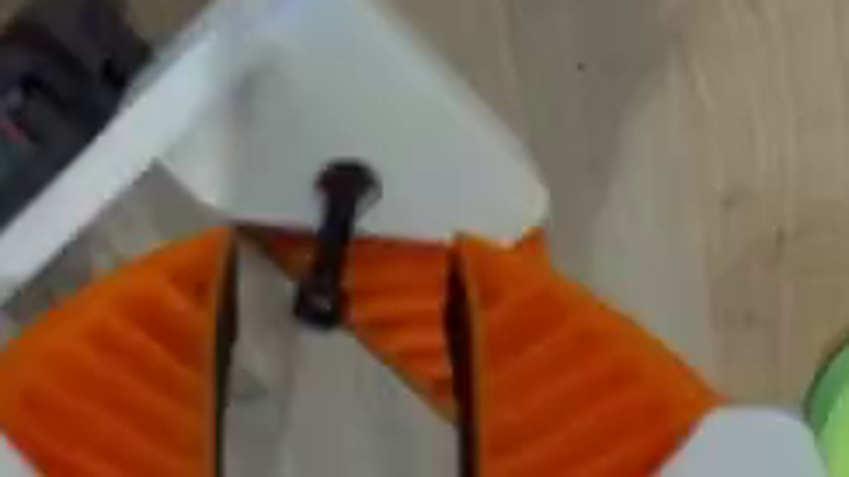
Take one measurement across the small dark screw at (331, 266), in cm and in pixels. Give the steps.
Real size ≈ 2.7 cm
Endpoints: (319, 329), (352, 161)
Apparent size = √((352 − 319)² + (329 − 161)²) = 171 px
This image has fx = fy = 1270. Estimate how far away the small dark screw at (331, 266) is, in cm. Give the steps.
Depth = focal length × real size / apparent size = 1270 × 2.7 / 171 = 20.1 cm
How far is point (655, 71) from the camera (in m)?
0.367
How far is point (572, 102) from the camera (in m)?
0.372
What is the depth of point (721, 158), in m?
0.376
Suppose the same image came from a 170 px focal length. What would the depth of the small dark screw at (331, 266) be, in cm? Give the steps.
Depth = focal length × real size / apparent size = 170 × 2.7 / 171 = 2.7 cm
